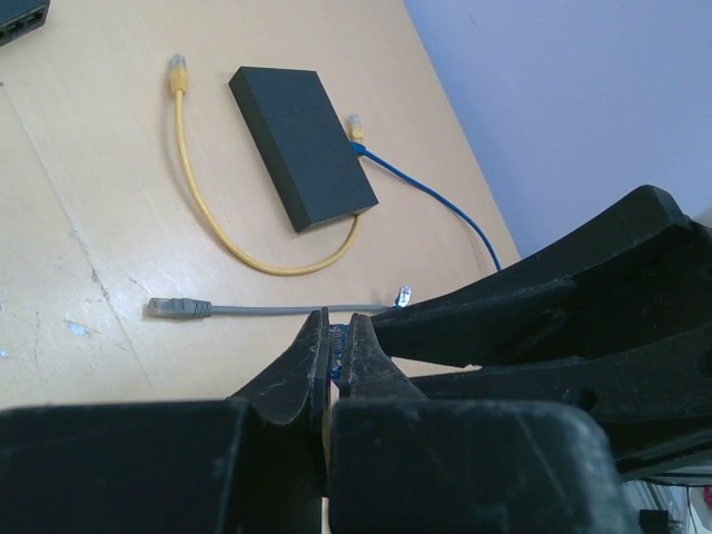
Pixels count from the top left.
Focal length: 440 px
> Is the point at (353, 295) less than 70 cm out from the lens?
yep
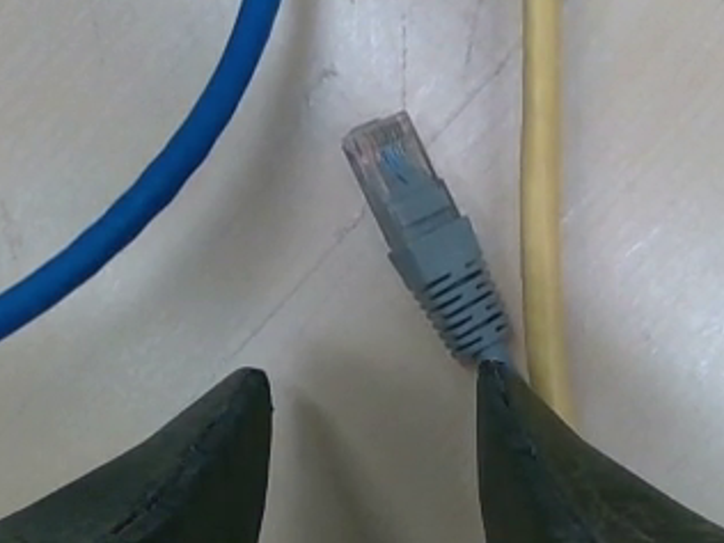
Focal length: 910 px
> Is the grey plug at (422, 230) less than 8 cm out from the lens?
nope
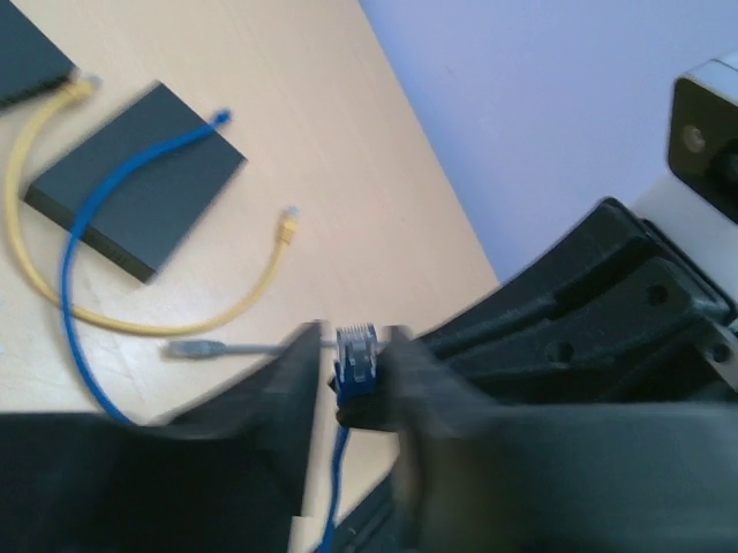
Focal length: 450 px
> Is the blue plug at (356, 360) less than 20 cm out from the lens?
yep
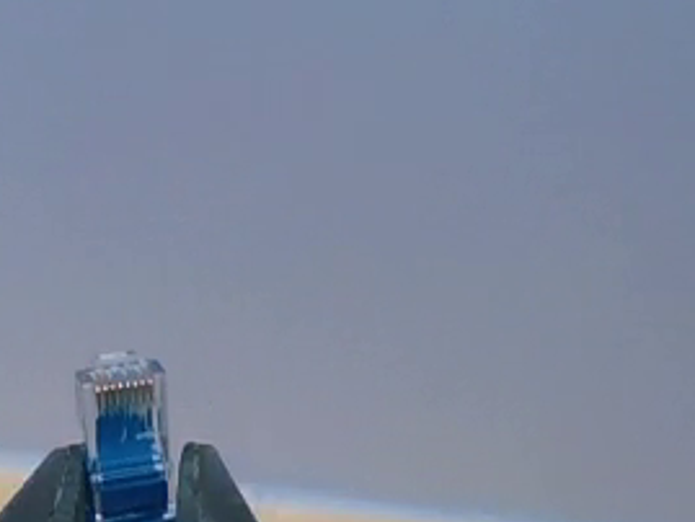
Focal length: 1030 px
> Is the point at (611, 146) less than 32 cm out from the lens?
nope
